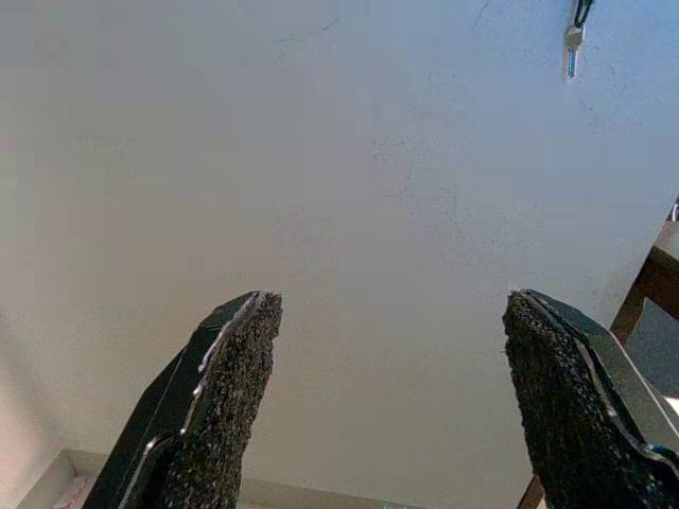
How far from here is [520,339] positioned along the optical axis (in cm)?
9.9

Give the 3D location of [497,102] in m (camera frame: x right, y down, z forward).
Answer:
(0.153, -0.152, 0.430)

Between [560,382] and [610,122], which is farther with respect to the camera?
[610,122]

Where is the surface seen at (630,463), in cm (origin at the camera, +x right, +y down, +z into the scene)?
(4.1, 3.0, 6.2)

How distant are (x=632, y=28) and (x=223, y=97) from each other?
0.40 m

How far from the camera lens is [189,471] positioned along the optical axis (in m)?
0.07

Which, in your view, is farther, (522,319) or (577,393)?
(522,319)

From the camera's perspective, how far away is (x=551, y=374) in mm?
83

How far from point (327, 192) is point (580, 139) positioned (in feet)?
0.90

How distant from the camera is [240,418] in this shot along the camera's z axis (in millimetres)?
88

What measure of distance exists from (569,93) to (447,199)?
15.7 centimetres

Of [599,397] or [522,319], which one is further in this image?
[522,319]

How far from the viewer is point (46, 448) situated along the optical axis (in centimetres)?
88.6

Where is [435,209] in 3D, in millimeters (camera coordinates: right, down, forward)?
(106, -52, 500)

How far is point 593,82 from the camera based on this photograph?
1.347 feet

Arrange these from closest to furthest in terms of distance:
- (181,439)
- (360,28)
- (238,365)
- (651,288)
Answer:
(181,439) < (238,365) < (360,28) < (651,288)

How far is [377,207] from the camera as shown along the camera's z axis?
1.663ft

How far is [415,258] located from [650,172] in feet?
0.87

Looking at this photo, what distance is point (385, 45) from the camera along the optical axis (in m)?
0.42

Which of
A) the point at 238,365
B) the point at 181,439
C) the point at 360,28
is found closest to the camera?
the point at 181,439

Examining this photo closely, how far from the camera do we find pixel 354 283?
0.56 metres

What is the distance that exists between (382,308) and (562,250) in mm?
232

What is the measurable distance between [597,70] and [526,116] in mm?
71
